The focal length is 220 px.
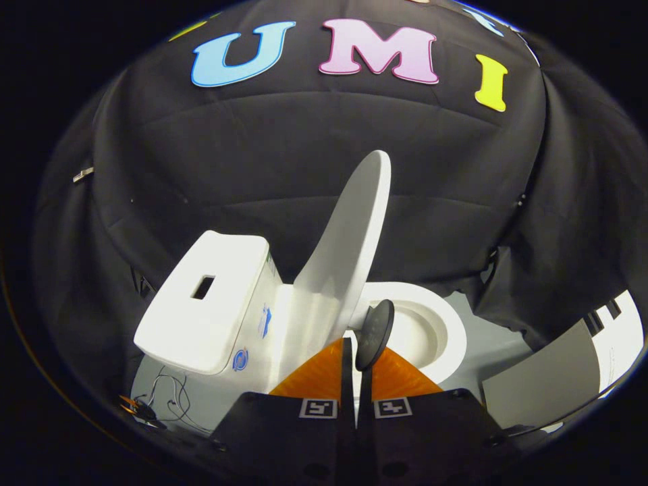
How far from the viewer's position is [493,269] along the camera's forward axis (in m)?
0.92

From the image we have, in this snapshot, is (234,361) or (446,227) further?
(446,227)

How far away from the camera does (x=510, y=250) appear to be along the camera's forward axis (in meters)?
0.81

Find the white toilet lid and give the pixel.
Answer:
(344,250)

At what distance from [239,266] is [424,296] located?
50.1 centimetres

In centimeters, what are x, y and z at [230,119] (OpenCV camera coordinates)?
(-27.5, -39.3, 48.4)

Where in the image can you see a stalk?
(374, 331)

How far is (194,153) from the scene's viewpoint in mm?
537

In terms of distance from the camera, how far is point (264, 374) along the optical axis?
1.131ft

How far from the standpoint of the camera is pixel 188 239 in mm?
738

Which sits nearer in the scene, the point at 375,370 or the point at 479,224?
the point at 375,370

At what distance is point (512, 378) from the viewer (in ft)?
1.39

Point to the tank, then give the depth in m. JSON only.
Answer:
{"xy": [206, 307], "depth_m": 0.331}

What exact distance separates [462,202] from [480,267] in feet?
1.72

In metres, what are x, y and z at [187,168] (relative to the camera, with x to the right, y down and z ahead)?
(-0.437, -0.269, 0.564)

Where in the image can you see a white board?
(620,341)

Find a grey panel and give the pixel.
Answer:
(546, 381)

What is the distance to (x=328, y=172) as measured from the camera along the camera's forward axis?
2.024ft

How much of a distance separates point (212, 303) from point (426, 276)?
0.91 metres

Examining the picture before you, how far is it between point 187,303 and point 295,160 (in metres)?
0.49

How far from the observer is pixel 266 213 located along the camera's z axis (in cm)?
69.2
